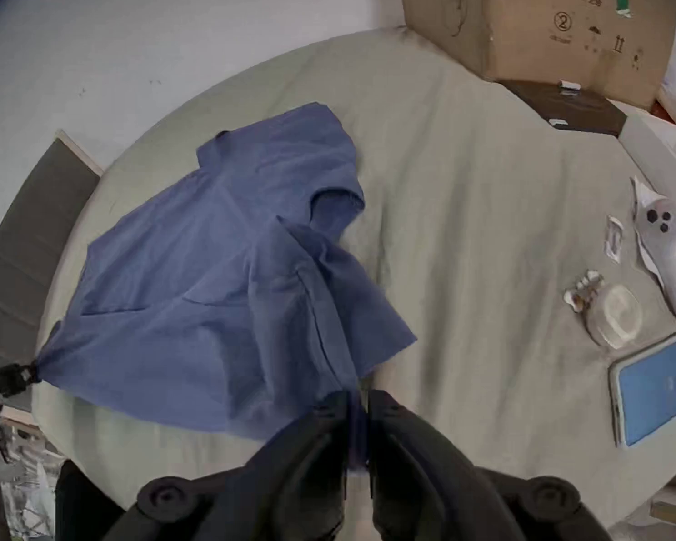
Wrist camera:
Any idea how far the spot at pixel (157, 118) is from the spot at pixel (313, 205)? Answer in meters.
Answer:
It's about 1.101 m.
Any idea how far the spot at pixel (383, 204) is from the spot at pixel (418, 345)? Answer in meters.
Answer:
It's about 0.133 m.
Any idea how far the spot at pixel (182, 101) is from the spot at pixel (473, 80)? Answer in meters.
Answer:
It's about 1.029 m.
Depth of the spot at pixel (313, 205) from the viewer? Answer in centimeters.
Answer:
Estimated at 25.0 cm.
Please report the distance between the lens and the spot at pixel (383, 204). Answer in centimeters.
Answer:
The depth is 23.5 cm.
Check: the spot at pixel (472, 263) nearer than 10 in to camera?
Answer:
yes
